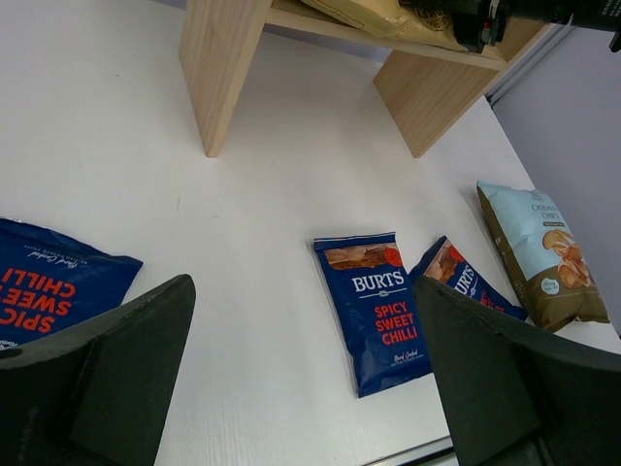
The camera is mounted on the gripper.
Prompt: Tell me if the cassava bag @ (539, 249) is nearer to the camera than 30 inches. True or false?
Response: true

Prompt: How far is the cassava bag @ (539, 249) from the spot at (222, 113)? In inches, please. Reply in plain English.
Response: About 20.8 inches apart.

Prompt: Compare the spot at (282, 70) with the spot at (179, 131): which one is closer to the camera? Reply in plain English.
Response: The spot at (179, 131), it seems.

Prompt: What's the as-the-crow-flies distance from the spot at (67, 248) to the spot at (179, 131)? In inches, please. Reply in plain English.
Response: About 8.4 inches, straight-line.

Prompt: Of the two, the spot at (486, 110) and the spot at (222, 113), which is closest to the camera? Reply in plain English.
Response: The spot at (222, 113), it seems.

Prompt: So how far away from us is the spot at (245, 338) in this picture? In inches, please. Reply in plain English.
Response: It's 16.0 inches away.

Prompt: the spot at (67, 248) further from lens than the spot at (192, 163)
True or false?
Response: false

